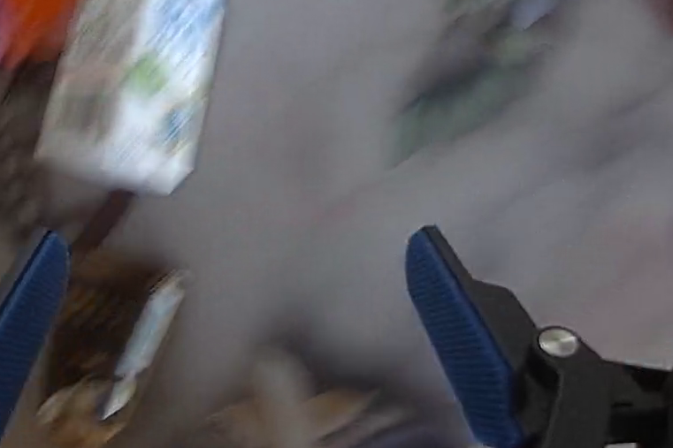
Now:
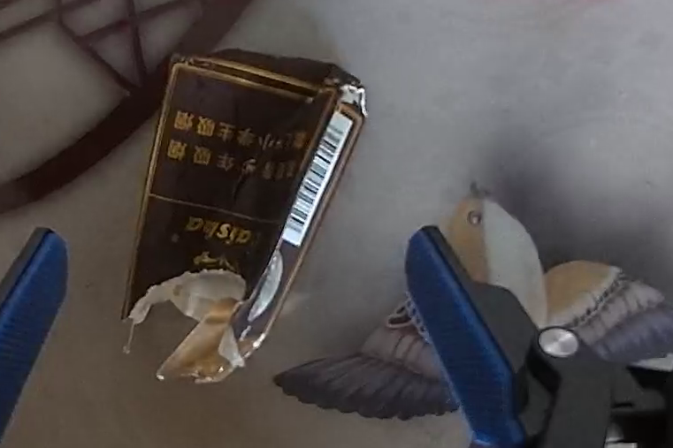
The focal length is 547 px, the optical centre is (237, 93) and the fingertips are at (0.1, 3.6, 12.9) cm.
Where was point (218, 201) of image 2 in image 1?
[91, 344]
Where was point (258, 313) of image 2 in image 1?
[111, 413]
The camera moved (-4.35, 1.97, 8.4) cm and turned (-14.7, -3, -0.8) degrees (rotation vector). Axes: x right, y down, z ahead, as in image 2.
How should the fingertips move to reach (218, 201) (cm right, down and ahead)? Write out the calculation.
In image 1: (91, 344)
Lens distortion: too large to triangulate
Depth: about 13.7 cm
Right of the camera = (x - centre x) * depth / focal length = (218 - 237) * 13.7 / 547 = -0.5 cm
Down from the camera = (y - centre y) * depth / focal length = (201 - 93) * 13.7 / 547 = 2.7 cm
From the fingertips = (right, down, depth) - fingertips = (-0.5, 2.7, 13.7) - (0.1, 3.6, 12.9) = (-0.6, -0.9, 0.8) cm
Would closing now pinch that exact spot? maybe
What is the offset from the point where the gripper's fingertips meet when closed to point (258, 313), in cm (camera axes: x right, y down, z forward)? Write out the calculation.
In image 1: (111, 413)
Lens distortion: too large to triangulate
Depth: about 12.4 cm
Right of the camera: about 0.5 cm
Down from the camera: about 5.3 cm
From the fingertips = (right, down, depth) - fingertips = (0.5, 5.3, 12.4) - (0.1, 3.6, 12.9) = (0.4, 1.7, -0.5) cm
Would closing now pinch that exact spot? maybe
